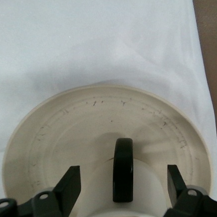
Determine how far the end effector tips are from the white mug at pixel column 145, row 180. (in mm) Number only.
43
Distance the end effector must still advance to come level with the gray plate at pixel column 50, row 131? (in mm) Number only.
58
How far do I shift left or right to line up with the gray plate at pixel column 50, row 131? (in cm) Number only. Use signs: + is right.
-8.6
